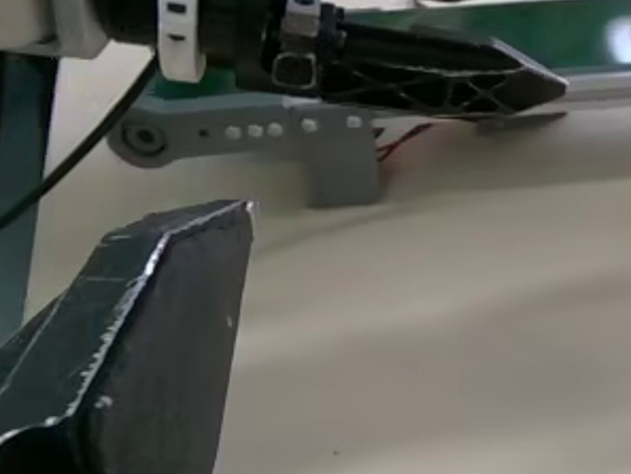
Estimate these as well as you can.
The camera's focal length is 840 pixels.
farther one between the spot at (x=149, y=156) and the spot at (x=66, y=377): the spot at (x=149, y=156)
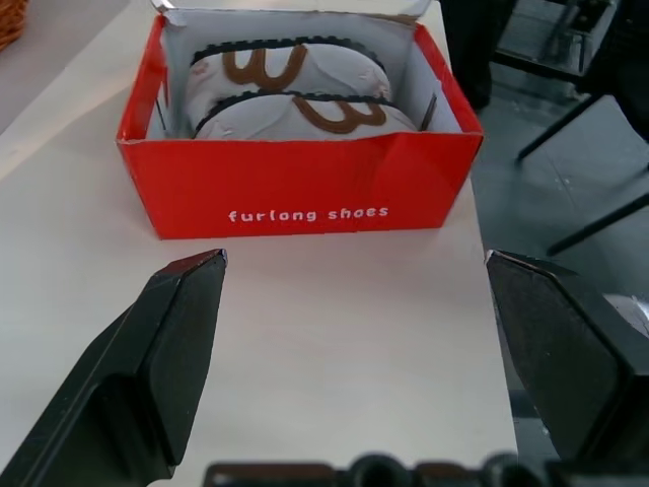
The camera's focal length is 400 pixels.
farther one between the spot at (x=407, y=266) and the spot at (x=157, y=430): the spot at (x=407, y=266)
